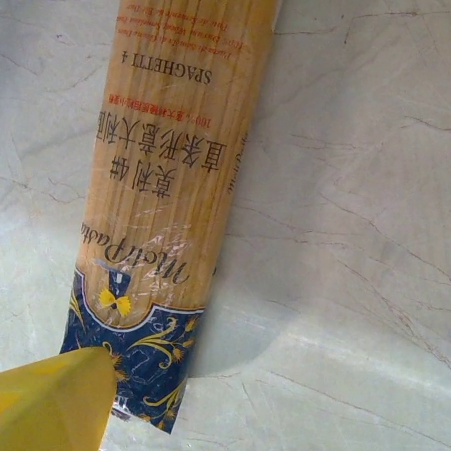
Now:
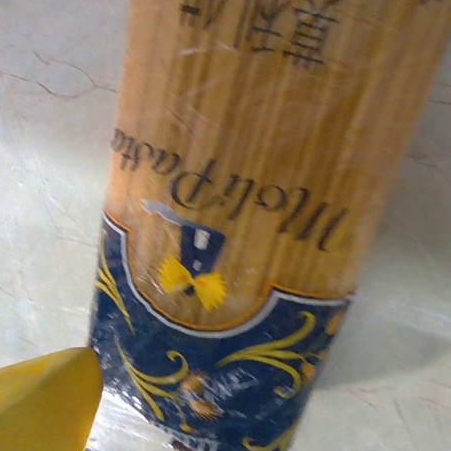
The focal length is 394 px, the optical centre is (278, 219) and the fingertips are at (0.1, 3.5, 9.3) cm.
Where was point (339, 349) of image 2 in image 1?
[208, 349]
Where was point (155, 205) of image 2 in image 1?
[97, 261]
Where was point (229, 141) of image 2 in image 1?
[131, 230]
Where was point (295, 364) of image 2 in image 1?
[168, 348]
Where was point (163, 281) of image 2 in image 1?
[101, 301]
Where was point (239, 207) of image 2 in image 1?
[136, 262]
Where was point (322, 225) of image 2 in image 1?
[174, 270]
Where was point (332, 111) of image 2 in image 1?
[176, 217]
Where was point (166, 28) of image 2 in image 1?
[104, 179]
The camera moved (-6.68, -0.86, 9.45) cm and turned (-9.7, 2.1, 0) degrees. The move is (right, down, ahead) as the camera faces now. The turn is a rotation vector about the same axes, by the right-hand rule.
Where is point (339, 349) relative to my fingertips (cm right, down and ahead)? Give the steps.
Match in image 1: (208, 349)
Lens distortion: small
Corrected for the turn = (208, 349) rotated by (9.7, -2.1, 0) degrees = (196, 279)
Shift in x = 196 − 339 = -143 px
Pixels from centre = 196 − 278 = -82 px
Depth = (focal length × move right − pixels from centre × move ahead) / shift = (394 × (-6.68) − (-82) × 9.45) / (-143) = (-2631.92 − (-774.9)) / (-143) = -1857.02 / (-143) = 13.0 cm
Right of the camera = (x − centre x) × depth / focal length = (339 − 278) × 13.0 / 394 = 2.0 cm
Down from the camera = (y − centre y) × depth / focal length = (349 − 219) × 13.0 / 394 = 4.3 cm
Offset = (right, down, depth) − fingertips = (2.0, 4.3, 13.0) − (0.1, 3.5, 9.3) = (1.9, 0.8, 3.7) cm
Between the fingers? no
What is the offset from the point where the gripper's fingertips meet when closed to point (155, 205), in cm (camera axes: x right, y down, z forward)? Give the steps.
Match in image 1: (97, 261)
Lens distortion: small
Corrected for the turn = (97, 261) rotated by (9.7, -2.1, 0) degrees = (80, 194)
Shift in x = 80 − 155 = -75 px
Pixels from centre = 80 − 278 = -198 px
Depth = (focal length × move right − pixels from centre × move ahead) / shift = (394 × (-6.68) − (-198) × 9.45) / (-75) = (-2631.92 − (-1871.1)) / (-75) = -760.82 / (-75) = 10.1 cm
Right of the camera = (x − centre x) × depth / focal length = (155 − 278) × 10.1 / 394 = -3.2 cm
Down from the camera = (y − centre y) × depth / focal length = (205 − 219) × 10.1 / 394 = -0.4 cm
Offset = (right, down, depth) − fingertips = (-3.2, -0.4, 10.1) − (0.1, 3.5, 9.3) = (-3.3, -3.9, 0.8) cm
Between the fingers? no
